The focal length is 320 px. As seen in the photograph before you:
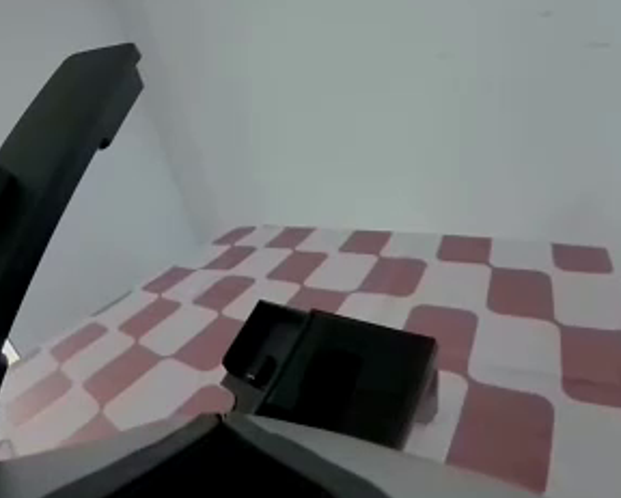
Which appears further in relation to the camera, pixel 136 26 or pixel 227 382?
pixel 136 26

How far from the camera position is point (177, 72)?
1.222 m

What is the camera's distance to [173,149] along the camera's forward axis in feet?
4.793

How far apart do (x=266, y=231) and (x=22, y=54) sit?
130.0cm

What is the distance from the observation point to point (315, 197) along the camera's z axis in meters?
1.221

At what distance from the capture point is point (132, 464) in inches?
2.29

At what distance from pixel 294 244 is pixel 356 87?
659 mm

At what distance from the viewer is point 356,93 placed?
969 mm

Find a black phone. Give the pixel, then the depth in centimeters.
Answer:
(341, 374), 15.9 centimeters

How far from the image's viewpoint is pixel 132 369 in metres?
0.311

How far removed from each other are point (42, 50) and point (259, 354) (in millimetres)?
1558

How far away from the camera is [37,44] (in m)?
0.904

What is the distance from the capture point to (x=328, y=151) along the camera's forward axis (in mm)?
1108

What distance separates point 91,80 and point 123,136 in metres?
1.495

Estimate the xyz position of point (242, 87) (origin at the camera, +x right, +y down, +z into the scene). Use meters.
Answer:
(-0.231, -0.609, 1.131)

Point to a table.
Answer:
(563,324)

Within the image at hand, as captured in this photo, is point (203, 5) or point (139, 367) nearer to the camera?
point (139, 367)

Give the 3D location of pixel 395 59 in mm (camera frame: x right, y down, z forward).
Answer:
(260, -527, 870)

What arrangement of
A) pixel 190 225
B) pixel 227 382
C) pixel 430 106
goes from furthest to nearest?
pixel 190 225
pixel 430 106
pixel 227 382
